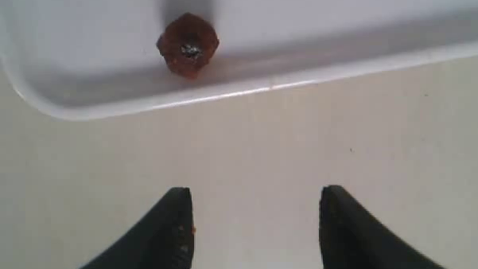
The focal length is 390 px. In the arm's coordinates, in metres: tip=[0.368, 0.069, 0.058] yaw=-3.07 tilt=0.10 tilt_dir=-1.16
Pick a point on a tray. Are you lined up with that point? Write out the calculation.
Tray: at (306, 6)
Spot straight below the gripper: (259, 136)
Error right in the image ≈ 0.019 m
Error up in the image ≈ 0.062 m
Image right, in the arm's axes = (cos(yaw), sin(yaw)) = (cos(-3.07), sin(-3.07)) = (-0.997, -0.072)
Image up, in the arm's axes = (-sin(yaw), cos(yaw)) = (0.072, -0.997)
Move = error right × image right + error up × image up = 0.019 × (-0.997, -0.072) + 0.062 × (0.072, -0.997) = (-0.014, -0.063) m
Goal = tip + move = (0.368, 0.069) + (-0.014, -0.063) = (0.354, 0.006) m
Length of the move = √((-0.014)² + (-0.063)²) = 0.065 m
Lined up (within 0.02 m)? 0.065 ≥ 0.02, so no
